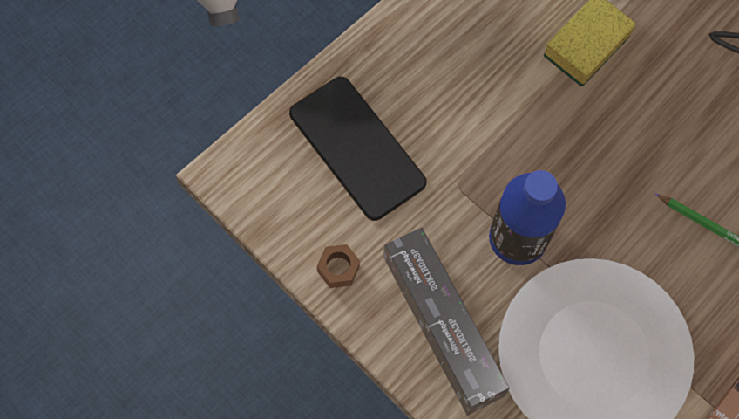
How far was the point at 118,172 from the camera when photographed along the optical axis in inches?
88.40

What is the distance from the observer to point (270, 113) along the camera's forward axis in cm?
138.4

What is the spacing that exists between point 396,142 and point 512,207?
0.188 m

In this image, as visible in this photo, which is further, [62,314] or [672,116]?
[62,314]

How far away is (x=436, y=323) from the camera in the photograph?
1.268m

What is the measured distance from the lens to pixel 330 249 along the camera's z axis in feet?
4.306

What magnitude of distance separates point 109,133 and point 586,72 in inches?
44.43

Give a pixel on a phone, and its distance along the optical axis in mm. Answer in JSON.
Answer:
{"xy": [357, 148], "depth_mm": 1365}

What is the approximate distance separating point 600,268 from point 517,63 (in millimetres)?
251

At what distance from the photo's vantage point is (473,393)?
4.087 ft

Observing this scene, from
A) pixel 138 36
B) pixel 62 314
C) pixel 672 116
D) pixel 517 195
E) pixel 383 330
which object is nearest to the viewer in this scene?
pixel 517 195

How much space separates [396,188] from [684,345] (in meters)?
0.332

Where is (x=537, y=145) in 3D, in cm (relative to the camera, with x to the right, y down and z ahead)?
(17.9, -6.8, 137.9)

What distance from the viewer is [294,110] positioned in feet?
4.519

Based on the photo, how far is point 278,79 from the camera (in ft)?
7.601

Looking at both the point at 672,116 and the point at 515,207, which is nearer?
the point at 515,207

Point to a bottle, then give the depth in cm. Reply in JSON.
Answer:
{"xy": [526, 217], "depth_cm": 122.5}

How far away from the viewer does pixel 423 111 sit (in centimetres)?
139.1

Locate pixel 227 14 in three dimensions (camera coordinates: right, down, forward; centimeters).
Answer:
(-14.2, -19.6, 129.7)
